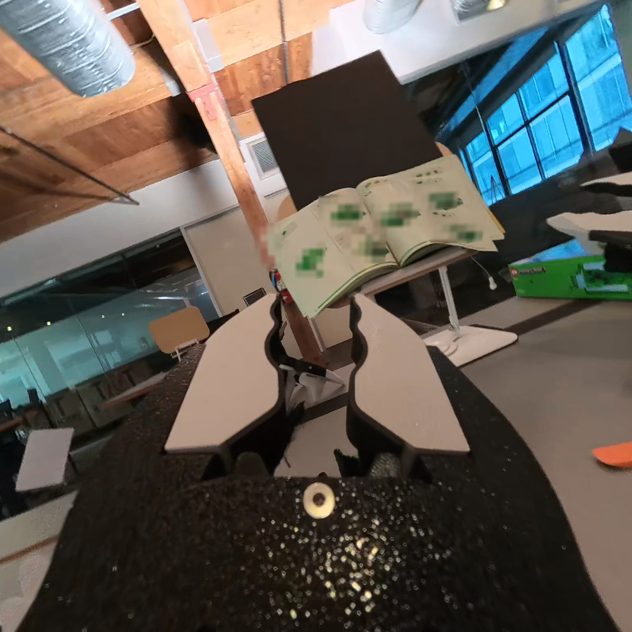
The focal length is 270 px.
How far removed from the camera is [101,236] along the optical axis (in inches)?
143.32

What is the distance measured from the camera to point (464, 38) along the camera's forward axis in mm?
2457

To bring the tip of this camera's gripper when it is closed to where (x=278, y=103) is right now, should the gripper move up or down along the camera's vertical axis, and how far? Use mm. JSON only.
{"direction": "up", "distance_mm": 416}

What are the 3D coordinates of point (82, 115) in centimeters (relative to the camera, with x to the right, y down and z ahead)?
(-204.4, -175.8, 232.4)

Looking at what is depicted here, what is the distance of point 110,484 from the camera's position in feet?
0.181

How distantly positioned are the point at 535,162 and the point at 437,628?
608.6 centimetres

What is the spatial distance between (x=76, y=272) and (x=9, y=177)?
1.234 metres

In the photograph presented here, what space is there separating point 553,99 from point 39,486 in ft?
24.289

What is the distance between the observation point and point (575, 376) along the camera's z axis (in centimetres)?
28.9

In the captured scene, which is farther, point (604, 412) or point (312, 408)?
point (312, 408)

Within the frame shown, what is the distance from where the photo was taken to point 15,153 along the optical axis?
242.5 centimetres

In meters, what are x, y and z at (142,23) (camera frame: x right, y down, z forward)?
(-1.426, -2.394, 2.173)

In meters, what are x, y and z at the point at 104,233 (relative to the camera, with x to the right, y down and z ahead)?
(-2.905, -1.135, 3.637)

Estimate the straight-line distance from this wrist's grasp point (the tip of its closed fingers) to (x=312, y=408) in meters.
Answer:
0.367

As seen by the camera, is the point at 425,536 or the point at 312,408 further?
the point at 312,408

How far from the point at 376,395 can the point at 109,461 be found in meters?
0.066

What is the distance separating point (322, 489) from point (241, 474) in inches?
0.69

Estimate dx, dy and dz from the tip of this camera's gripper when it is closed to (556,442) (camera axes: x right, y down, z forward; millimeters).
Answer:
(202, 115, 78)

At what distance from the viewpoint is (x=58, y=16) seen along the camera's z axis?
50.48 inches

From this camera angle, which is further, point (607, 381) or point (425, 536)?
point (607, 381)

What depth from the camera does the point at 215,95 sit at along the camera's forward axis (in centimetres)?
237.2

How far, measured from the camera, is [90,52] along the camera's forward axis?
1471 mm

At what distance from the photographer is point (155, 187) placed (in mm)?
3609

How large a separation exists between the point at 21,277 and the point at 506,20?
632.6 cm

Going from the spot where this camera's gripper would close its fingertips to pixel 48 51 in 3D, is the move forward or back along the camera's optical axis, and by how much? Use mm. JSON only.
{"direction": "forward", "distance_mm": 1251}

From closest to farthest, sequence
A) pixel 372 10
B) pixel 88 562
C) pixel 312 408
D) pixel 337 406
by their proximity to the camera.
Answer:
1. pixel 88 562
2. pixel 337 406
3. pixel 312 408
4. pixel 372 10

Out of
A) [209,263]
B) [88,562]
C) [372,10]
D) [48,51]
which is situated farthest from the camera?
[209,263]
